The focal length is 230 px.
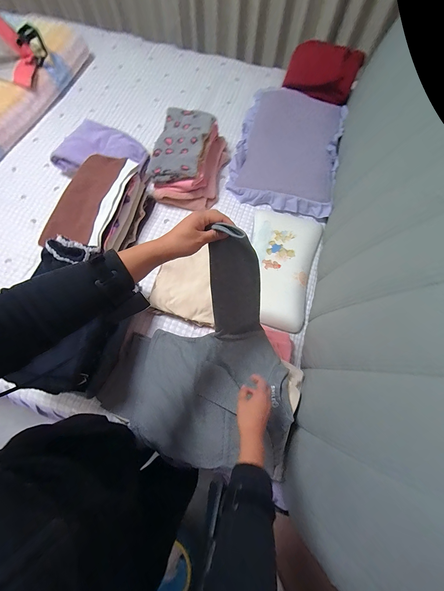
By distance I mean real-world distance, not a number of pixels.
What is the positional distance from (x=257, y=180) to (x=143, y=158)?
520mm

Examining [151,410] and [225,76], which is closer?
[151,410]

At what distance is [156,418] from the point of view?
702 millimetres

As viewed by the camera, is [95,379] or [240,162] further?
[240,162]

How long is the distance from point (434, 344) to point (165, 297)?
70.3 cm

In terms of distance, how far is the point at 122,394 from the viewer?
2.397ft

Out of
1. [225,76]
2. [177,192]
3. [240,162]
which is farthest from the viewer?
[225,76]

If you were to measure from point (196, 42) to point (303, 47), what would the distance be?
103.9cm

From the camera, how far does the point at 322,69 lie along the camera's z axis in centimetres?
119.6

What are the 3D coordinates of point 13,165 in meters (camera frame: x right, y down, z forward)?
(-0.964, -0.605, 1.078)

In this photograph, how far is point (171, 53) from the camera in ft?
4.508

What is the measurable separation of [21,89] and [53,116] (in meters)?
0.142

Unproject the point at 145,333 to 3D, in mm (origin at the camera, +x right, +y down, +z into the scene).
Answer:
(-272, 136, 826)

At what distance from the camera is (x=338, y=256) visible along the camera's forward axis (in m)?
0.758

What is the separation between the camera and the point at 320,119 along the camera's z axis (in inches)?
45.29

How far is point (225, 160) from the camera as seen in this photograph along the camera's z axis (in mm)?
1101

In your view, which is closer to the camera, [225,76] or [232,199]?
[232,199]

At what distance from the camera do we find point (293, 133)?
3.740ft

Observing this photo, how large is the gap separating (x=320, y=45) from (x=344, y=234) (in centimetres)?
125.5

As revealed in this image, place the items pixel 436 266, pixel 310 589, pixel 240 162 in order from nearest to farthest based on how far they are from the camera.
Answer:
pixel 436 266 → pixel 310 589 → pixel 240 162

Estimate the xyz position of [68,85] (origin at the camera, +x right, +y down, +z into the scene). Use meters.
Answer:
(-0.811, -1.114, 1.233)

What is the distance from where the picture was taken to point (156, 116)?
125.7cm

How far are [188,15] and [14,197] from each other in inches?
73.65
